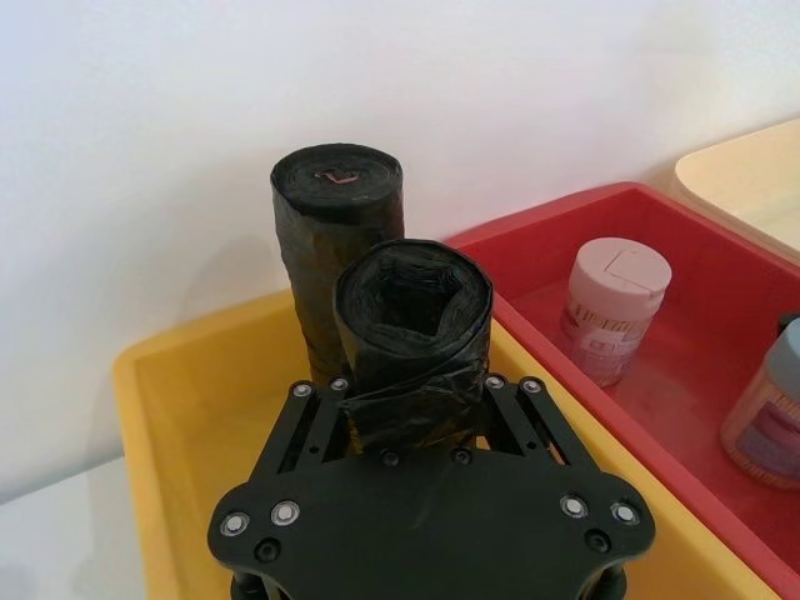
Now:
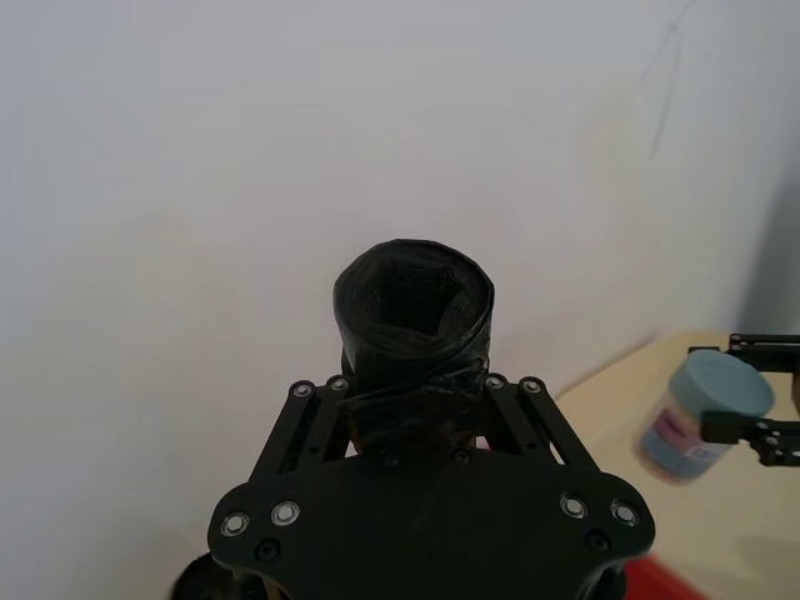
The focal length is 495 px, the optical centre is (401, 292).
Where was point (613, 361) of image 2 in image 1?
[781, 122]
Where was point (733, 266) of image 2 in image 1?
out of view
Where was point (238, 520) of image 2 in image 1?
on the gripper
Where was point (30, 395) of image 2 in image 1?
out of view
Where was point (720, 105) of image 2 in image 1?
out of view
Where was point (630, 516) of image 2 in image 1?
on the gripper
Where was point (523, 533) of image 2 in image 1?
on the gripper
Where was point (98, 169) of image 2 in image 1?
out of view
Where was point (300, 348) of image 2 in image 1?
out of view
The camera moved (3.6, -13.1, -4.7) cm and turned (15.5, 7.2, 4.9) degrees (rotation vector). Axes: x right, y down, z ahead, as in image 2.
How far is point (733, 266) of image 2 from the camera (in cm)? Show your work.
In image 1: out of view, so can't triangulate
Estimated depth ≈ 71.2 cm
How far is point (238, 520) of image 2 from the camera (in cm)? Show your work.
In image 1: it moves with the camera, so can't triangulate
Estimated depth ≈ 10.6 cm
